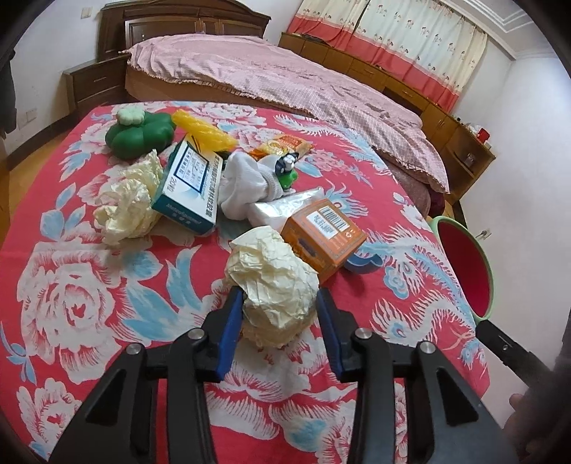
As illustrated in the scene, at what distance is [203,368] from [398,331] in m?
0.171

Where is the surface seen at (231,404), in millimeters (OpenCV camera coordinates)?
(-31, 102, 102)

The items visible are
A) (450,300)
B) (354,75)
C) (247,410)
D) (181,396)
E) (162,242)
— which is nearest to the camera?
(181,396)

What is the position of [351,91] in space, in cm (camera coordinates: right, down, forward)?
(42.3, -89.4, 109.1)

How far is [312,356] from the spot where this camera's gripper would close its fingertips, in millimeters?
53

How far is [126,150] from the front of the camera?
0.179m

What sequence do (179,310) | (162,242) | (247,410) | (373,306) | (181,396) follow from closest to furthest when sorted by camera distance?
(181,396), (247,410), (179,310), (162,242), (373,306)

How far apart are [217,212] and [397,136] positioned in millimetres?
747

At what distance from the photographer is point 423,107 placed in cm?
201.6

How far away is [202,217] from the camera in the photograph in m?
0.152

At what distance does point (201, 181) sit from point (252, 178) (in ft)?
0.145

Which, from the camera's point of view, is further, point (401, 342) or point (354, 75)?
point (354, 75)

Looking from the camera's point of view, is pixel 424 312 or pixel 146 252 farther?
pixel 424 312

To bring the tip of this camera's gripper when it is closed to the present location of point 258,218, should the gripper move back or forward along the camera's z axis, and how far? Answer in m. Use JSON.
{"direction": "forward", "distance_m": 0.037}

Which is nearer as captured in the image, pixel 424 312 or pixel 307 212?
pixel 307 212

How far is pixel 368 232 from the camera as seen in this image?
23.1 centimetres

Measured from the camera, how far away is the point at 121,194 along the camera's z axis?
0.408 ft

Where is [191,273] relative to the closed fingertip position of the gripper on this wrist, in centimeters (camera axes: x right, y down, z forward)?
(-6.5, -0.8, 1.6)

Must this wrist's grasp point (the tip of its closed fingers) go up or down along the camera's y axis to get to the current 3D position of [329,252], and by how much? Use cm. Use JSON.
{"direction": "up", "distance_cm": 2.5}

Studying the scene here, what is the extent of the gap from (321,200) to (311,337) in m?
0.099

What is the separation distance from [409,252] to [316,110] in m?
0.648

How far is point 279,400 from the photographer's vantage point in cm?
11.1

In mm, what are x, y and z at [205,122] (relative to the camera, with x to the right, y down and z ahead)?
(-70, -103, 172)

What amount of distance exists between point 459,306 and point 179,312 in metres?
0.311

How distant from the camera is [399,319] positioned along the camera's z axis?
0.173 m

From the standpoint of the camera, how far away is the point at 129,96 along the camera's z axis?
960mm

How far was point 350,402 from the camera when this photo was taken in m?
0.119
